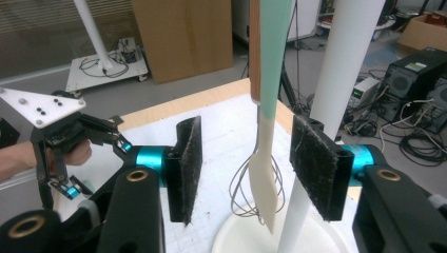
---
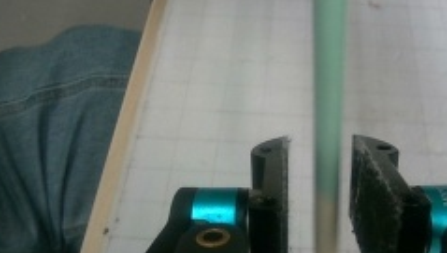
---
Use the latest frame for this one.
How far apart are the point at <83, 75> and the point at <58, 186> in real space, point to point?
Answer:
0.09 m.
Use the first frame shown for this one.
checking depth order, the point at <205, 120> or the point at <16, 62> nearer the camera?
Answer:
The point at <205, 120>.
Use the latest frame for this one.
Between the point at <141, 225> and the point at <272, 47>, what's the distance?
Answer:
0.14 m.
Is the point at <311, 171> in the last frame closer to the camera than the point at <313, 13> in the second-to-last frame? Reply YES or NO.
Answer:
YES.
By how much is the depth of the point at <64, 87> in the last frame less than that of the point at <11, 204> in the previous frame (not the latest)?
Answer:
0.82 m.
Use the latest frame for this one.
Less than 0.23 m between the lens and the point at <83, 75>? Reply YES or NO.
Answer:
NO.
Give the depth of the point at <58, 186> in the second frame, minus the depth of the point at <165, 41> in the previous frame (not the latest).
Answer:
-1.43 m.
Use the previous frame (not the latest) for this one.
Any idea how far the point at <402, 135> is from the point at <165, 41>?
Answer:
1.74 m.
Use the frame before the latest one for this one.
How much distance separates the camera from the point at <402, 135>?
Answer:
1.39 m.
